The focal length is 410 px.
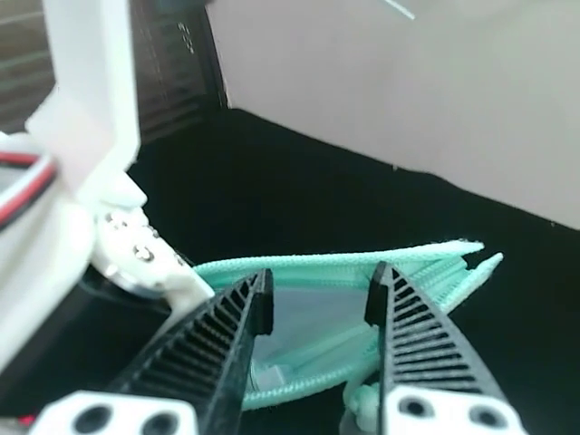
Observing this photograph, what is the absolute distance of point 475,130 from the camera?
41.9 centimetres

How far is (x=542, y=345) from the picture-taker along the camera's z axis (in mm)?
311

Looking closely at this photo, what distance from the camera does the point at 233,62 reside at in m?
0.641

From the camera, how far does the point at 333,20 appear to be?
46.1 cm

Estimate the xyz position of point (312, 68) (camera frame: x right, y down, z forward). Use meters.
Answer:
(0.031, -0.183, 0.526)

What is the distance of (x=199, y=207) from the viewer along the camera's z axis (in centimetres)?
52.0

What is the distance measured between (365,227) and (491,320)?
15.8cm

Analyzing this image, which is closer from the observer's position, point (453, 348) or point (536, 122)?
point (453, 348)

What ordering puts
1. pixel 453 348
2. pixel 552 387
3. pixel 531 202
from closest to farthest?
pixel 453 348
pixel 552 387
pixel 531 202

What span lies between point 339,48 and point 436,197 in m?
0.205

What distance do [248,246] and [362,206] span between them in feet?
0.466

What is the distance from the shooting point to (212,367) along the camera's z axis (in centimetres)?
9.1

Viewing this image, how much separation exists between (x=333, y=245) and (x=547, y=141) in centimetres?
22.2

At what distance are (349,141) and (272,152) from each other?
0.114 m

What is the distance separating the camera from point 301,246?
1.455 feet

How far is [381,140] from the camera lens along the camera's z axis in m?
0.521

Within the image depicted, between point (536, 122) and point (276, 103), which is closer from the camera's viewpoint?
point (536, 122)

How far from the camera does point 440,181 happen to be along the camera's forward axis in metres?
0.492

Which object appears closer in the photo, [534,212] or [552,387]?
[552,387]

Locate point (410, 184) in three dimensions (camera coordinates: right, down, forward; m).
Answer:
(0.149, -0.033, 0.497)

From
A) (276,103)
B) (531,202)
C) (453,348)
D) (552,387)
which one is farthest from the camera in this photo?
(276,103)

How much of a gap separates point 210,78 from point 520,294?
1.820 feet

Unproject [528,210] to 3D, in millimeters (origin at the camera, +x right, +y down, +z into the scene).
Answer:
(253, -1, 433)
